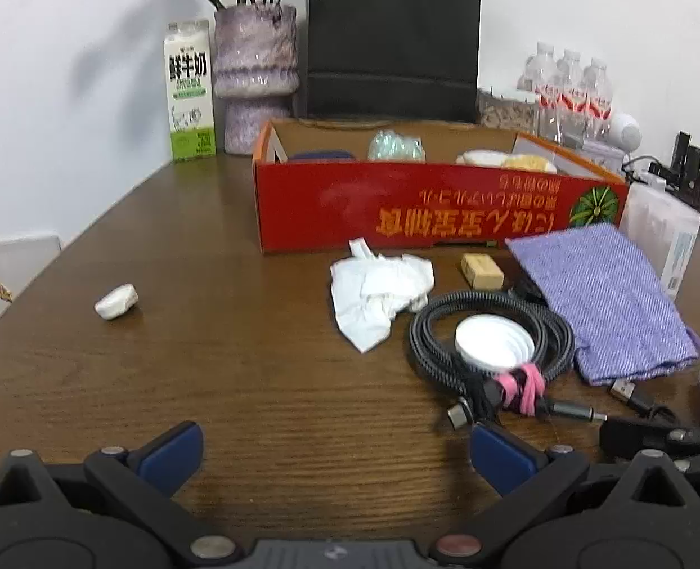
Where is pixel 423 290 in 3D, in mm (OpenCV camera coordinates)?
(42, 3, 239)

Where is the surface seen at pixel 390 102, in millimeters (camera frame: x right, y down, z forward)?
(61, -275, 591)

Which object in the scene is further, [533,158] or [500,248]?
[533,158]

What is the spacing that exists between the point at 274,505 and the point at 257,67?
57.5 cm

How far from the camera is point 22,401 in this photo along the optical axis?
0.560 feet

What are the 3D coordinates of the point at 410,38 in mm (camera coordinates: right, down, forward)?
(91, -366, 543)

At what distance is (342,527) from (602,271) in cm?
22.6

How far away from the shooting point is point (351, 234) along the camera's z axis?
312 mm

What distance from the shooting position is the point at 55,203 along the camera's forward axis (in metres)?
0.741

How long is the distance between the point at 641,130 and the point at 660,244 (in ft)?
2.002

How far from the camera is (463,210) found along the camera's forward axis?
12.31 inches

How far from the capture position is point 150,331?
0.749ft

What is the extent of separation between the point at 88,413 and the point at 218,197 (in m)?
0.314

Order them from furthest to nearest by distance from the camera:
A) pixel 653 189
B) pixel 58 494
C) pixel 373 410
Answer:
pixel 653 189 → pixel 373 410 → pixel 58 494

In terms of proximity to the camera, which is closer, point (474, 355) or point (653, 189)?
point (474, 355)

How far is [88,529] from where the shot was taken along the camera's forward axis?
0.051 metres

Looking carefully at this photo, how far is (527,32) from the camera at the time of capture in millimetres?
621

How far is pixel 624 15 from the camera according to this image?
57.9 cm

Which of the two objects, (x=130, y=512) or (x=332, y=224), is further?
(x=332, y=224)

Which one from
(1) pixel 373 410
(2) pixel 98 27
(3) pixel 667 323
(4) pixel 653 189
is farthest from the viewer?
(2) pixel 98 27

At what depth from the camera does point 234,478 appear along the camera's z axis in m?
0.149

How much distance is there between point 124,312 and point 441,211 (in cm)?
23.6

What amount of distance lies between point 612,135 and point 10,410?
0.926 metres
